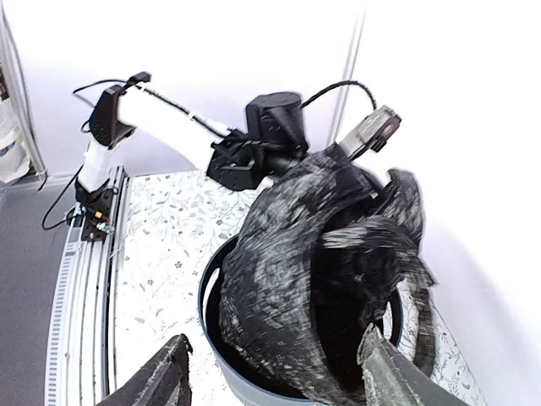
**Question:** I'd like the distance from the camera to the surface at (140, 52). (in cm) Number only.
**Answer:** 65.1

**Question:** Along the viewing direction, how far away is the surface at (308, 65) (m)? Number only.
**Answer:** 0.810

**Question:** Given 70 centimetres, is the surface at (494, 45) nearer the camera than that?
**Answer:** Yes.

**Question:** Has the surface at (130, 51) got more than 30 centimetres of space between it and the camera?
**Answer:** Yes.

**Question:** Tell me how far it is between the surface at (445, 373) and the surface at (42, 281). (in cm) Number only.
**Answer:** 94.6

